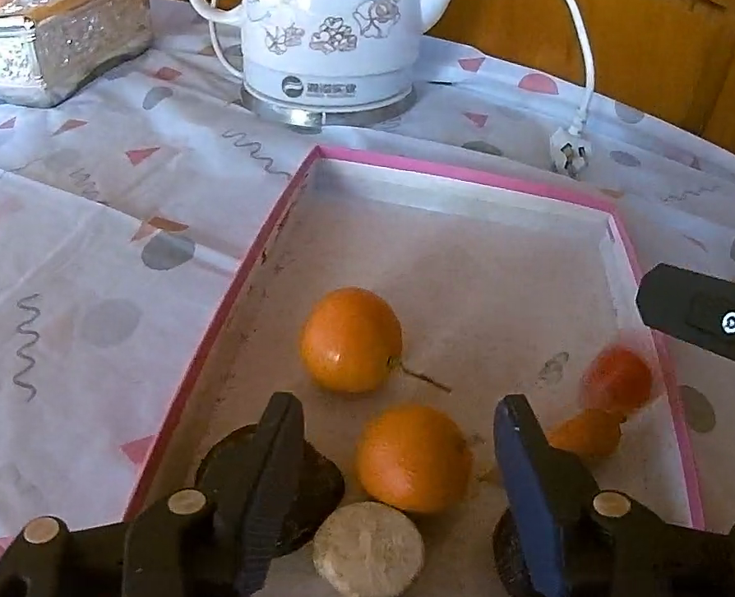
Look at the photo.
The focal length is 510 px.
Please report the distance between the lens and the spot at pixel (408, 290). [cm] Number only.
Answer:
24.8
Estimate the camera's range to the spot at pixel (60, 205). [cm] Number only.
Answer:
28.0
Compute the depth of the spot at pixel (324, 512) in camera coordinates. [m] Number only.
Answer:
0.150
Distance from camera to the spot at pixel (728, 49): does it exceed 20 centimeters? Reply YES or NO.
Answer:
YES.
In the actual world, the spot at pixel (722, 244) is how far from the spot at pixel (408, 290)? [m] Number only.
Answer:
0.249
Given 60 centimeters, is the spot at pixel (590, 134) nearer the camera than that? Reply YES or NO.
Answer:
YES.
